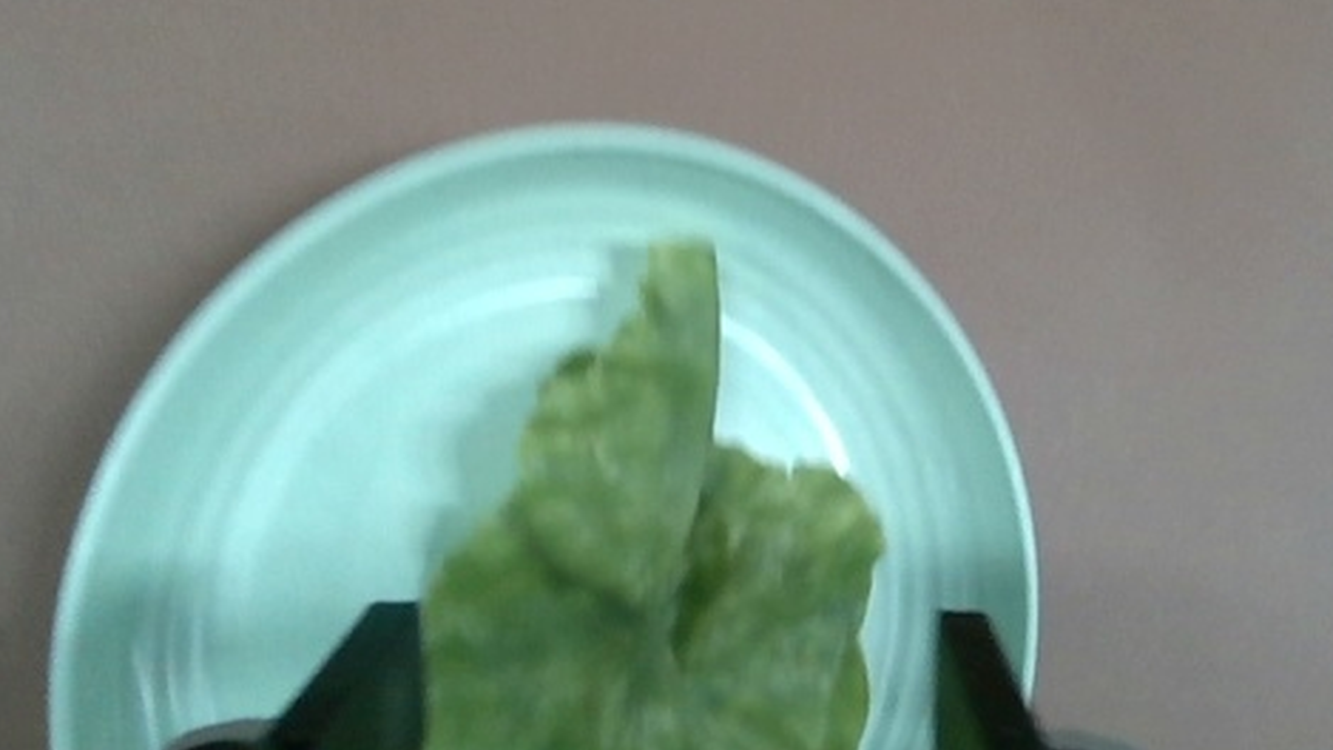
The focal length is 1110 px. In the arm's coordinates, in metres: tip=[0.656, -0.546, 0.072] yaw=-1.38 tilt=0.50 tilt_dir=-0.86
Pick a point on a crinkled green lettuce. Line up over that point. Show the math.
Crinkled green lettuce: at (646, 691)
Where the gripper would land: (589, 634)
Offset right in the image ≈ 0.010 m
Offset up in the image ≈ -0.010 m
Image right, in the arm's axes = (cos(yaw), sin(yaw)) = (cos(-1.38), sin(-1.38)) = (0.190, -0.982)
Image up, in the arm's axes = (-sin(yaw), cos(yaw)) = (0.982, 0.190)
Move = offset right × image right + offset up × image up = 0.010 × (0.190, -0.982) + (-0.010) × (0.982, 0.190) = (-0.008, -0.012) m
New position = tip + move = (0.656, -0.546) + (-0.008, -0.012) = (0.648, -0.558) m
Distance to move = √((-0.008)² + (-0.012)²) = 0.014 m
Lined up before the move (within 0.02 m)? 0.014 < 0.02, so yes
